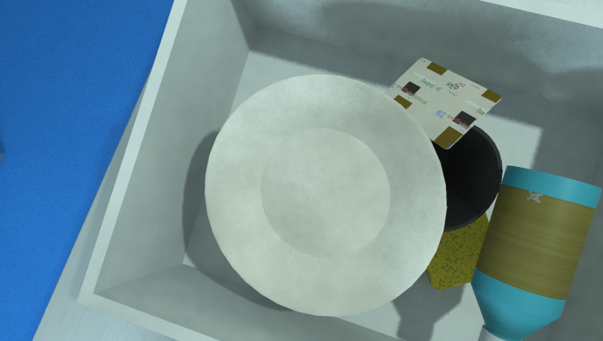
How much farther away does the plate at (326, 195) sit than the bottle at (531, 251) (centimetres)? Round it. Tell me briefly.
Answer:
by 5 centimetres
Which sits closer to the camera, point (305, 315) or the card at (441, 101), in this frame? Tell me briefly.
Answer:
The card at (441, 101), I think.
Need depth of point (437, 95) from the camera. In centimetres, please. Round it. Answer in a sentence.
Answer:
It's 34 centimetres away.
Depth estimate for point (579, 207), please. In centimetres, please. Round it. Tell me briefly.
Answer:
Somewhere near 30 centimetres.
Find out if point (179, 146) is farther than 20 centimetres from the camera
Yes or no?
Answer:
yes
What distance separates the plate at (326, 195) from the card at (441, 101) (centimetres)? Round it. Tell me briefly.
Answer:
Roughly 11 centimetres in a straight line.
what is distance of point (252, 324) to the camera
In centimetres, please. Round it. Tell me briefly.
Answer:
Roughly 37 centimetres.
